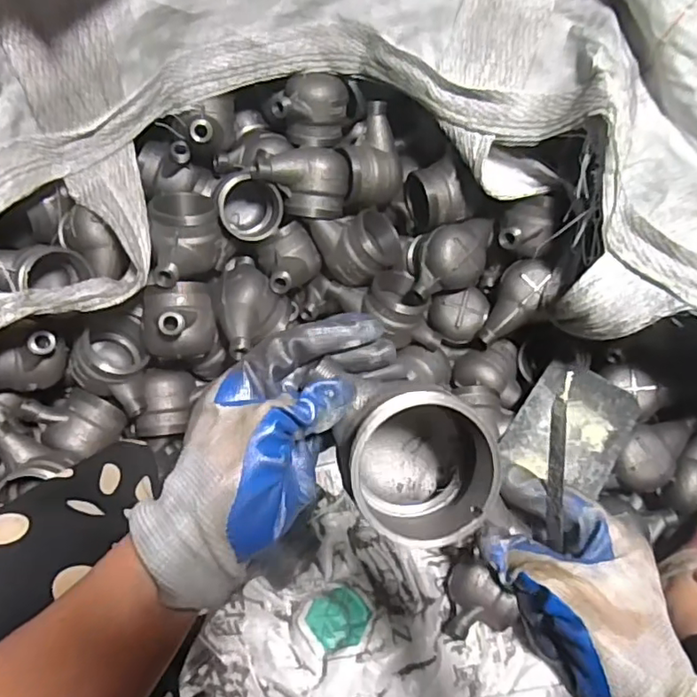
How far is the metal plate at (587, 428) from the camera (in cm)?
68.2
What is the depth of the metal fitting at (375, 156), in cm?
74.8
